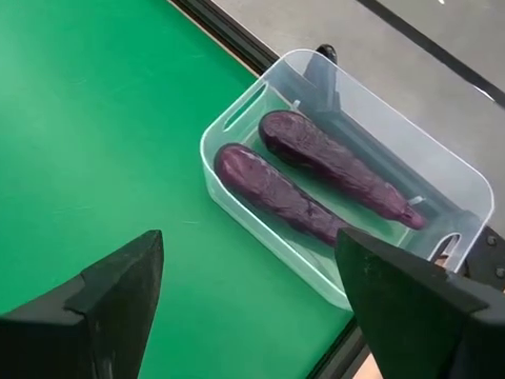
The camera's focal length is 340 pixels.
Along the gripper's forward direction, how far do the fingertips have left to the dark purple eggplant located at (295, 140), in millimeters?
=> 199 mm.
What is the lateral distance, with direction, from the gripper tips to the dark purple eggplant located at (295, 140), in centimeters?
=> Right: 6.2 cm.
